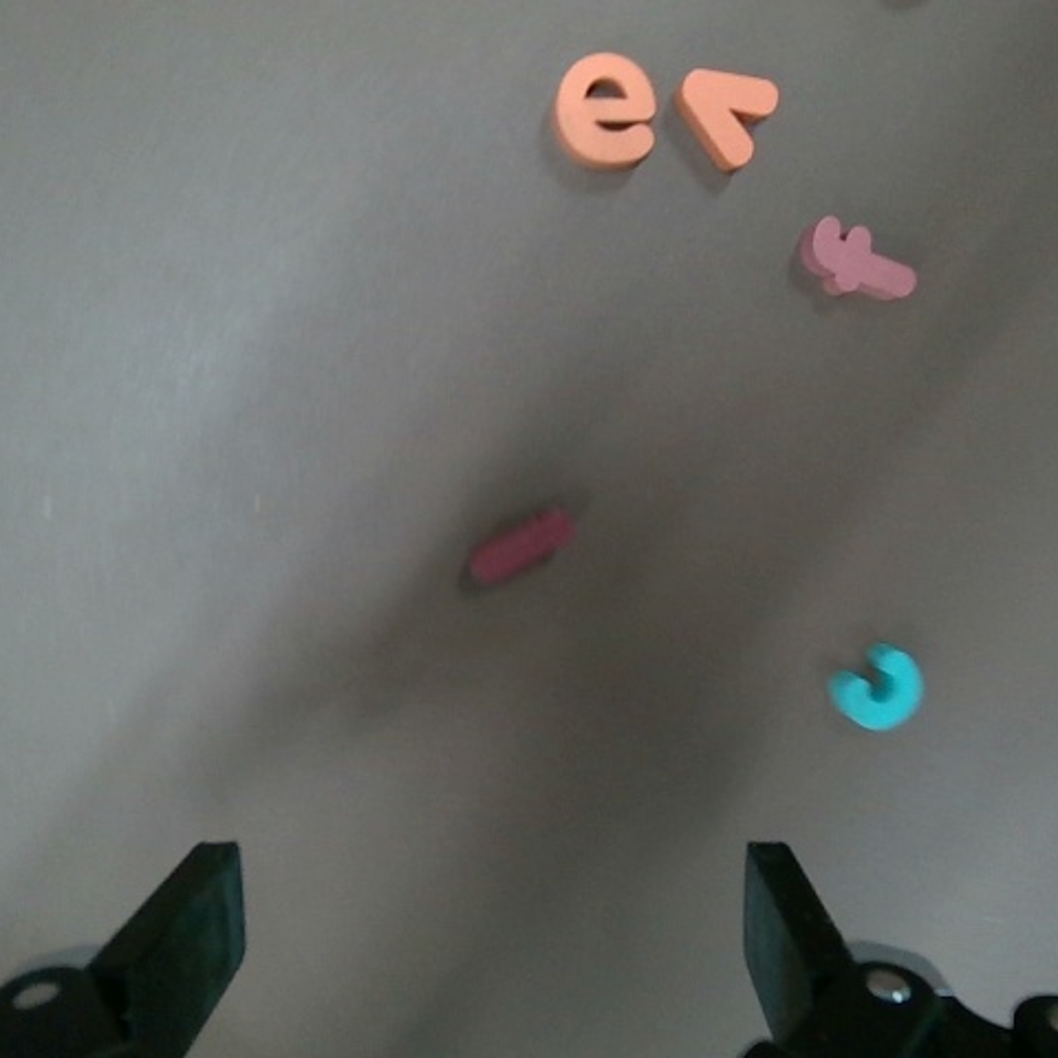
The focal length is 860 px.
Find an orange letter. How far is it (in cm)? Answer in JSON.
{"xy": [602, 131], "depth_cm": 20.9}
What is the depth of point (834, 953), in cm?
11.5
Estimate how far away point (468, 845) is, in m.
0.237
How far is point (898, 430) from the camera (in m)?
0.246
